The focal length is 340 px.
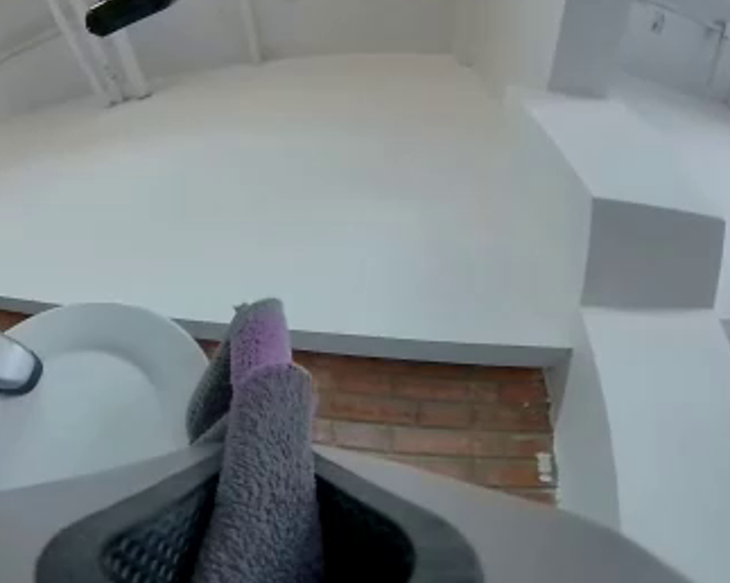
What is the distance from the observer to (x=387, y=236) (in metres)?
0.860

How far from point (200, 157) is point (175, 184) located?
0.169m

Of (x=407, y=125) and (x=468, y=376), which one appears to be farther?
(x=407, y=125)

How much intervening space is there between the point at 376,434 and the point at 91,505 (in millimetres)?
711

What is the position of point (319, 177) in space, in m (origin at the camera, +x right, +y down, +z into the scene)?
(-0.127, -0.345, 1.000)

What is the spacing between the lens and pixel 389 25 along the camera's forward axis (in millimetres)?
1584

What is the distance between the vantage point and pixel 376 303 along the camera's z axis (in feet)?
2.428

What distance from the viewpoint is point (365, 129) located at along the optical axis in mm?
1174

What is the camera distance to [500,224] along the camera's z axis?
89.3cm

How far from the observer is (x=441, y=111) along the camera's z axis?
4.155 feet

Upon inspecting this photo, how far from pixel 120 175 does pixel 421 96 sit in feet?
4.161

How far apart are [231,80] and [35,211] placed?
119.8 cm

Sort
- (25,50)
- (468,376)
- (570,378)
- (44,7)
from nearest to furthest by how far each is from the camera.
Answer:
(570,378) → (468,376) → (44,7) → (25,50)

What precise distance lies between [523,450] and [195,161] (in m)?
1.288

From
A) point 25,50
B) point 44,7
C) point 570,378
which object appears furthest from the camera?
point 25,50

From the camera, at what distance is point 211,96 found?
4.673 ft

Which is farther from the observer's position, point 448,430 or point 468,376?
point 468,376

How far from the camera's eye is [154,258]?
0.793 m

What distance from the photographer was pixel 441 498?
3.14 inches

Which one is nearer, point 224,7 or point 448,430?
point 448,430

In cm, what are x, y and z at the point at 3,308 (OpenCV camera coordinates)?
(-113.9, 6.9, 70.5)

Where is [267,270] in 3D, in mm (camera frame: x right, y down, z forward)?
(-227, -51, 783)

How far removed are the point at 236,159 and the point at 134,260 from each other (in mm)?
511
